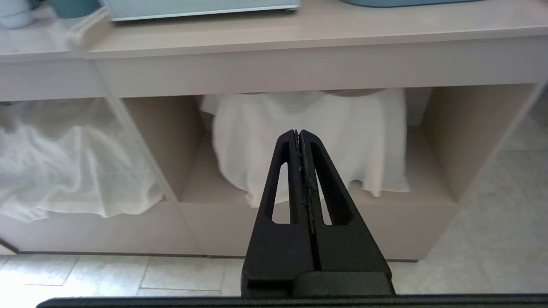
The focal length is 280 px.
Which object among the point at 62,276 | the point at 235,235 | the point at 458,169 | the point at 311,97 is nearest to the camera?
the point at 311,97

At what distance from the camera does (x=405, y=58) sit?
0.480m

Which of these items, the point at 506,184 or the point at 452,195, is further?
the point at 506,184

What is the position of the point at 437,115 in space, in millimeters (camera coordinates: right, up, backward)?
(519, 119, -888)

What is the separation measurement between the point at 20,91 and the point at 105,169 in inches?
12.64

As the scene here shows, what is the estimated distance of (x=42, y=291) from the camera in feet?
3.652

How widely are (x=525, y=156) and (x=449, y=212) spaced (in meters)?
0.871

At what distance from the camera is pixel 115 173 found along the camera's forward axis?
85.3cm

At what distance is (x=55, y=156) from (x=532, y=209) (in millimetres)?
1811

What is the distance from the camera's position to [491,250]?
108.0 centimetres

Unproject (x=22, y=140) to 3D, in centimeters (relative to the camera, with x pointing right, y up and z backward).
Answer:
(-78.0, 3.9, -85.1)

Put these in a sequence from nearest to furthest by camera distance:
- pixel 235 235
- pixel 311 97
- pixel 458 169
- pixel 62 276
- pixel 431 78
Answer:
pixel 431 78, pixel 311 97, pixel 458 169, pixel 235 235, pixel 62 276

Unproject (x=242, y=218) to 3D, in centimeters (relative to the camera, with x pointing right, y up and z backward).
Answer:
(-10.9, -21.1, -90.0)

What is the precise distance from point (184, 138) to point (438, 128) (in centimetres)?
81.7

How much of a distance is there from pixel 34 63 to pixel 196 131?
0.520 m

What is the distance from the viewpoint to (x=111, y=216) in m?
0.936

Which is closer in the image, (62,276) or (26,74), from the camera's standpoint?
(26,74)

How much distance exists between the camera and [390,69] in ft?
1.637

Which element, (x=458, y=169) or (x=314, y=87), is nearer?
(x=314, y=87)

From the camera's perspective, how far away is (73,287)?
1.114 meters

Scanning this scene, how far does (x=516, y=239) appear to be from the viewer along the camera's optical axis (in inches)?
43.25

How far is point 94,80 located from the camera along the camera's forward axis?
1.818 ft

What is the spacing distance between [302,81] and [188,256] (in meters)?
0.939
